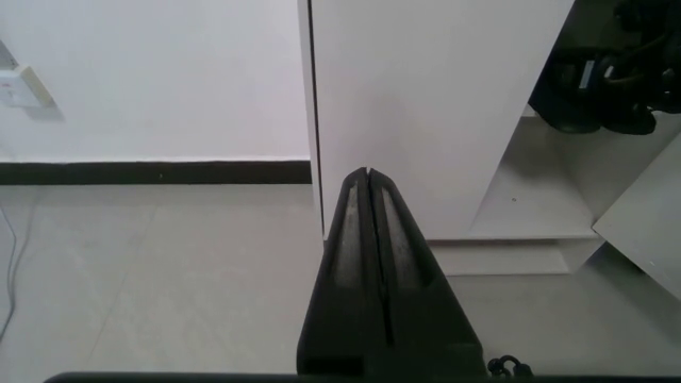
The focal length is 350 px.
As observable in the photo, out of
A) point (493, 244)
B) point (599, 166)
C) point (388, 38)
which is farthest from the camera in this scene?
point (493, 244)

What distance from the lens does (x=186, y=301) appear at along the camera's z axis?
1.793ft

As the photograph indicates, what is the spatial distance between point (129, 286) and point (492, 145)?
57.9 cm

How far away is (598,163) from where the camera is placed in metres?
0.486

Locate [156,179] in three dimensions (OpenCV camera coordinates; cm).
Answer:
(-35.0, -2.9, 67.0)

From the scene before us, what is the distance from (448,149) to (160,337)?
1.596 feet

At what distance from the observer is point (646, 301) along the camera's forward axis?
1.812ft

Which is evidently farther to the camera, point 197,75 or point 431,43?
point 197,75

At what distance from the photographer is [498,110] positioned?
332 millimetres

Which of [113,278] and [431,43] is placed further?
[113,278]

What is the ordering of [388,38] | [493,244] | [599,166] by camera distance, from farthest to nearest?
[493,244] > [599,166] > [388,38]

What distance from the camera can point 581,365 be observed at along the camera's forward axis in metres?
0.495

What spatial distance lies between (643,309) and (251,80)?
0.726 meters

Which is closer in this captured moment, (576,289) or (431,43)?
(431,43)

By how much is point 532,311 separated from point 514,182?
0.683 feet

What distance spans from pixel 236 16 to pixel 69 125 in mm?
371

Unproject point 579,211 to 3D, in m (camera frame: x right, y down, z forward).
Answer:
(0.361, 0.025, 0.506)

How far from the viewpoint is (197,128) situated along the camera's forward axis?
0.603m

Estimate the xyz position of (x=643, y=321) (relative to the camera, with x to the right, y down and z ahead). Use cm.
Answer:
(48.4, 20.2, 53.3)

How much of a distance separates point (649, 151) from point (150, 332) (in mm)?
711

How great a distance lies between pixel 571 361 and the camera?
50.0cm

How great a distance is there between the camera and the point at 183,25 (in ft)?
1.584

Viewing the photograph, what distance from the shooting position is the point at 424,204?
1.419 ft
